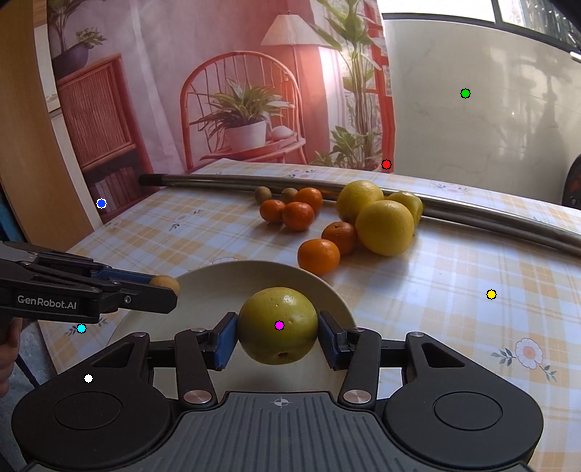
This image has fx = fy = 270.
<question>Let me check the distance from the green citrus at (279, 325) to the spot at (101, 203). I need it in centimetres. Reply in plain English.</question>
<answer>79.0 centimetres or so.</answer>
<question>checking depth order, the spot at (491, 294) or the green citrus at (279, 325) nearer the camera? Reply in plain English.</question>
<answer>It's the green citrus at (279, 325).</answer>
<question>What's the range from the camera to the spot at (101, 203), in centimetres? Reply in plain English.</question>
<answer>Around 67.8 centimetres.</answer>
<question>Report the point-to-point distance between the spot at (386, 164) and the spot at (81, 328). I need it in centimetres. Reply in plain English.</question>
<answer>Around 125.7 centimetres.</answer>
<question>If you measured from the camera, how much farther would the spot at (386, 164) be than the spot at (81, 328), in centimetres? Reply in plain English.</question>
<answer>The spot at (386, 164) sits 89.7 centimetres further back.</answer>
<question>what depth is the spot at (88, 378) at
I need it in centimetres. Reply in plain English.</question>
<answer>5.5 centimetres.</answer>
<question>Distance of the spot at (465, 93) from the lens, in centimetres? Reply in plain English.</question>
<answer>Its depth is about 87.0 centimetres.</answer>
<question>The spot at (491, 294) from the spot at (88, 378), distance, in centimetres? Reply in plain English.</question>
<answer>Approximately 28.6 centimetres.</answer>
